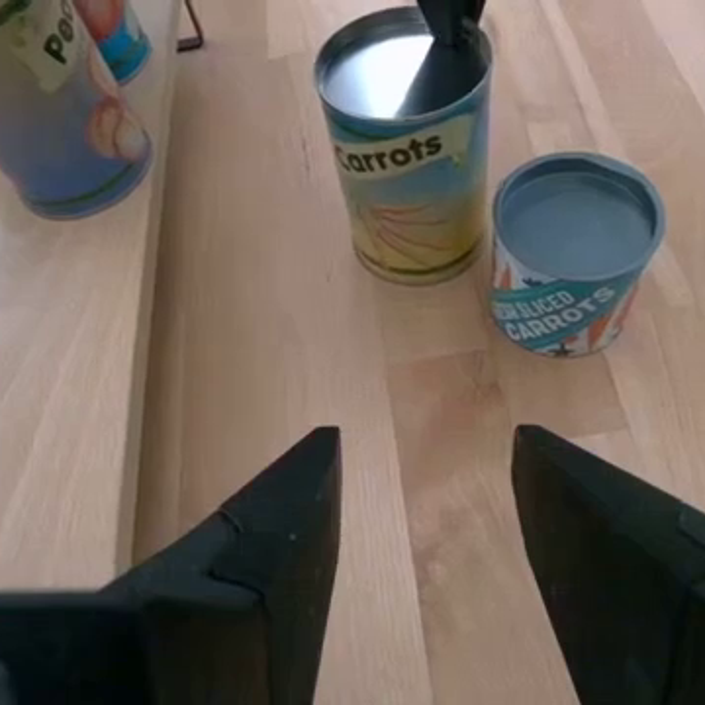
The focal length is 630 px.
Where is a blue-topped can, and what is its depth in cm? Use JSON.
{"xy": [576, 208], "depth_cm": 25.5}
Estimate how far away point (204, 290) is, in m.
0.32
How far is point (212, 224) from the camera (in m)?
0.34
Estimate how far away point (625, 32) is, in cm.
38.1
